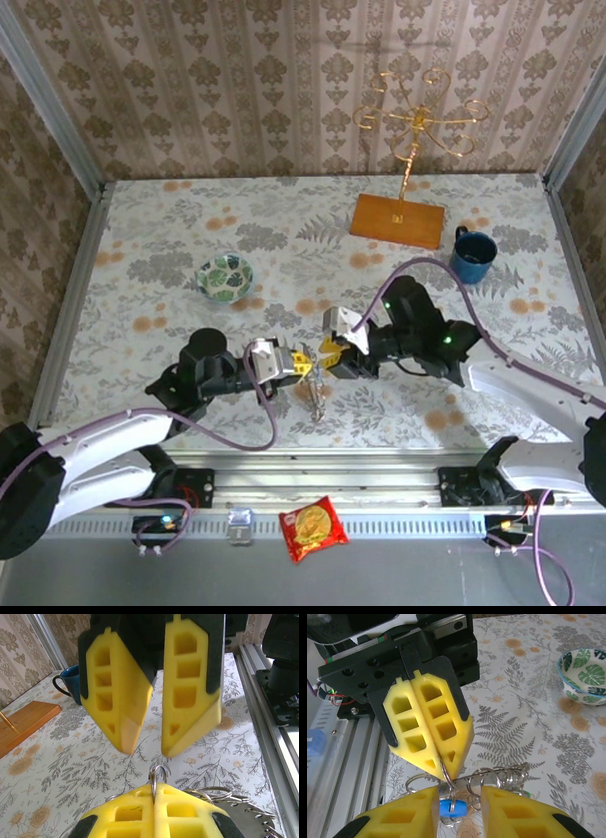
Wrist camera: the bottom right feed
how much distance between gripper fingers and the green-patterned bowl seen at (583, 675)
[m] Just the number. 0.376
